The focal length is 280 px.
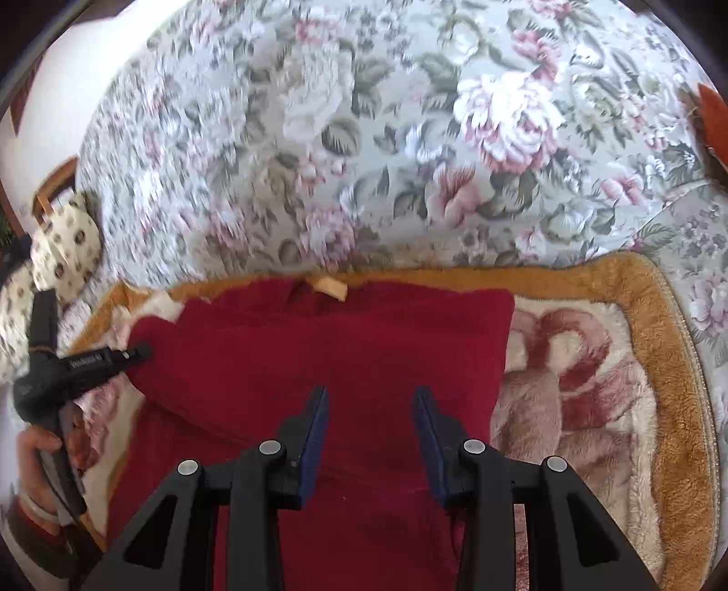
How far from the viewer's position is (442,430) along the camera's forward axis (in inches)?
3.34

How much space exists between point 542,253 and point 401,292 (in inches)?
6.48

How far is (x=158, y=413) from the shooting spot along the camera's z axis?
8.79 inches

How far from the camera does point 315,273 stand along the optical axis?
363 mm

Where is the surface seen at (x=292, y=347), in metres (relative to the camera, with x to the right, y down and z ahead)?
(-0.058, 0.020, 0.215)

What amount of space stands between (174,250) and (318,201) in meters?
0.31

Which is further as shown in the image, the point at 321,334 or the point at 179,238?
the point at 179,238

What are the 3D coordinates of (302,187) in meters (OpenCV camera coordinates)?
(-0.075, -0.159, 0.297)

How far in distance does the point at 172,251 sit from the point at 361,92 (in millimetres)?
405

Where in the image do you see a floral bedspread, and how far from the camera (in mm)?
(364,137), 255 mm

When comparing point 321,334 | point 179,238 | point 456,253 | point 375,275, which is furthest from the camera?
point 179,238

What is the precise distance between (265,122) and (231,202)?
121 millimetres

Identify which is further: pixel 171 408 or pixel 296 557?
pixel 171 408

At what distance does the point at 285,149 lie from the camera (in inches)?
11.12

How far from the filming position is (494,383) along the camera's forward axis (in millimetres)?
156

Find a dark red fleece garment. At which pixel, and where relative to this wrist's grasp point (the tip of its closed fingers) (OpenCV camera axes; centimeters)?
[341, 346], offset (-1.9, -1.9, 7.3)

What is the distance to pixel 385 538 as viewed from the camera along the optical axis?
12.6 cm

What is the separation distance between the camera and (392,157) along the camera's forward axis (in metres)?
0.26

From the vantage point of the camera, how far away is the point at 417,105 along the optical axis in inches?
8.89

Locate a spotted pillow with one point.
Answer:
[64, 246]
